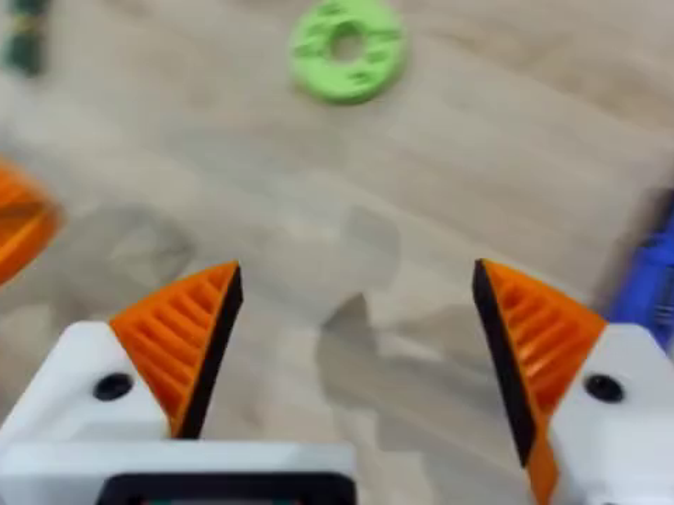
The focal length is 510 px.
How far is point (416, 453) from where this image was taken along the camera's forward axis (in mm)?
400

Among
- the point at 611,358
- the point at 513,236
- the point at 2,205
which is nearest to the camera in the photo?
the point at 611,358

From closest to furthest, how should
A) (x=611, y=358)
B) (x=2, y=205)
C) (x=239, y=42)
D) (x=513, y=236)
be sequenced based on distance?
(x=611, y=358)
(x=2, y=205)
(x=513, y=236)
(x=239, y=42)

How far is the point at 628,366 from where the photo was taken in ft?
0.406

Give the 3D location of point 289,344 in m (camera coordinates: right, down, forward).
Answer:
(-0.038, 0.075, 0.420)

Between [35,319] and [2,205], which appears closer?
[2,205]

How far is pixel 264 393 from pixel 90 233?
205 millimetres

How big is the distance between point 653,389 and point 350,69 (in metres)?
0.350

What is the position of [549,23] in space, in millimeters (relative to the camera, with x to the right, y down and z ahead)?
(174, -188, 414)

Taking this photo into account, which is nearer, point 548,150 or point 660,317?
point 660,317

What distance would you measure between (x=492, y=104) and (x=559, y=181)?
0.082 meters

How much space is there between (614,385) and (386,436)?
307 millimetres

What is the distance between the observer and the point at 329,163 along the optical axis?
428 mm

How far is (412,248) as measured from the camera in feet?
1.358

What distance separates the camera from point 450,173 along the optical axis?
41.5 centimetres

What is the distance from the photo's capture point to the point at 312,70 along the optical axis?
0.415 m

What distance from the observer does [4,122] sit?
470mm

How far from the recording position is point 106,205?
45.0 centimetres

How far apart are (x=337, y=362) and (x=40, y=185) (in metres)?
0.306

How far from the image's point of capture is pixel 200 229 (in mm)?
437

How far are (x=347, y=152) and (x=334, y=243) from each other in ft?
0.253

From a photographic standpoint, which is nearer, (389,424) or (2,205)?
(2,205)

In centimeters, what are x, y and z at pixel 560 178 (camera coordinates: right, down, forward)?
(17.8, -5.9, 40.3)
